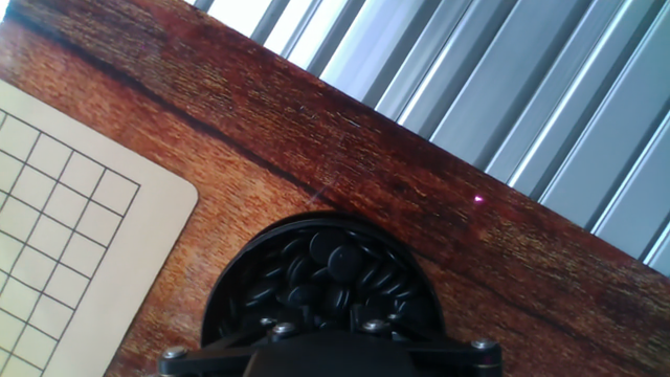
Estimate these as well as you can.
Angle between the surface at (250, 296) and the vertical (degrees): 81
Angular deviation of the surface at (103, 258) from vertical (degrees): 90
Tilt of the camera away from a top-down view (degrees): 3
